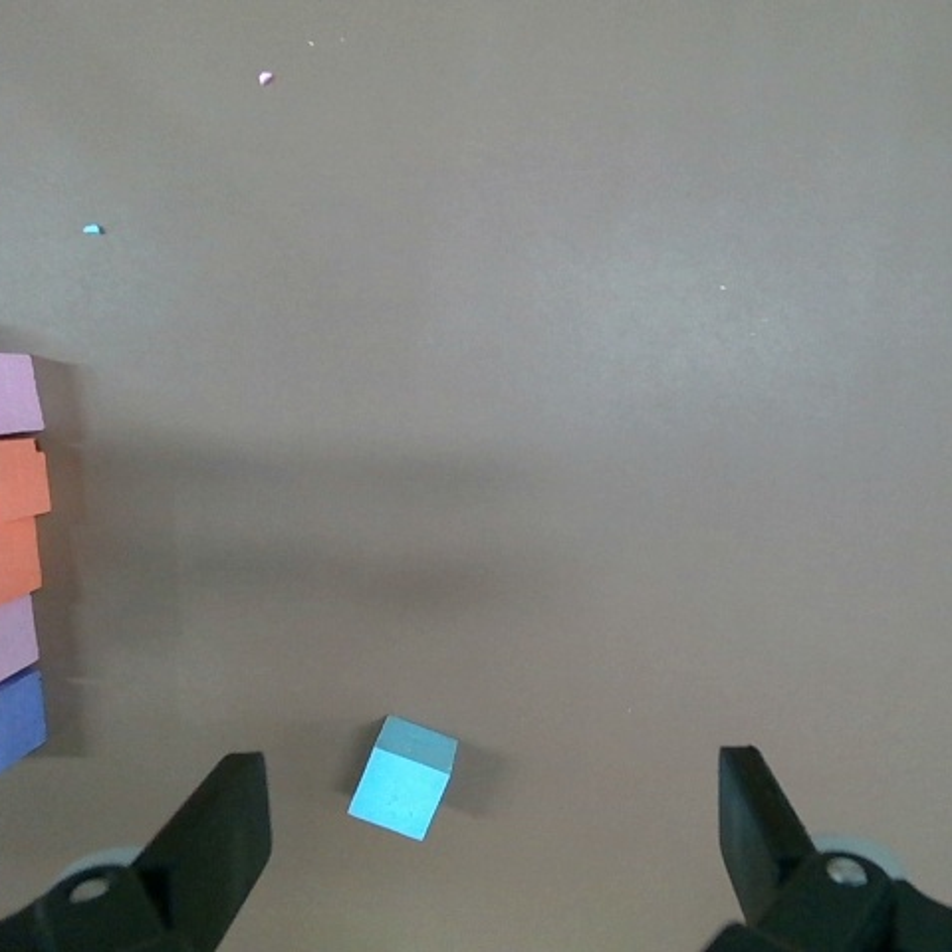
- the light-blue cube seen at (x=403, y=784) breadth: 6.1 centimeters
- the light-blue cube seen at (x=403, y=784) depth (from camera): 57.5 centimeters
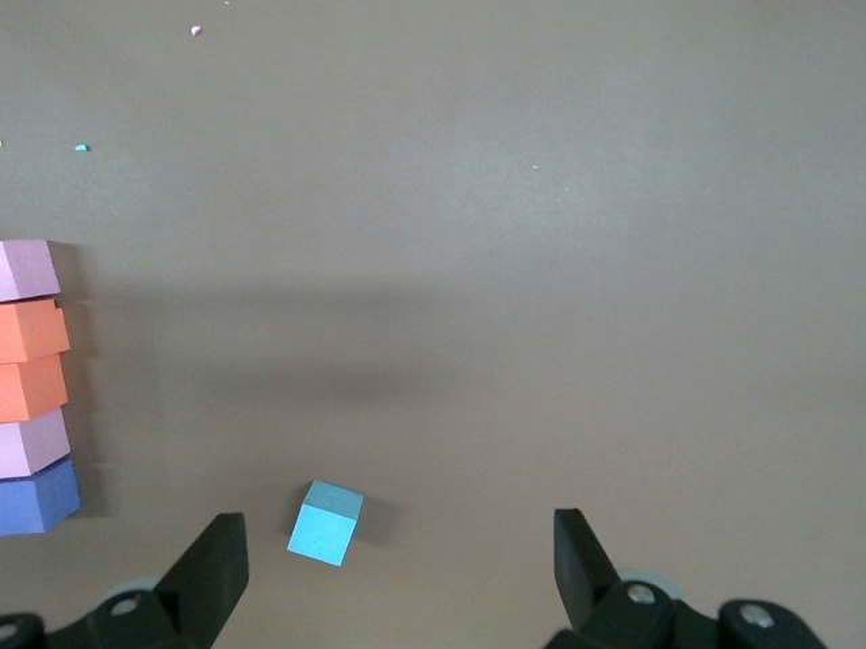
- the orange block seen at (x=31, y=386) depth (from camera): 54.6 centimeters
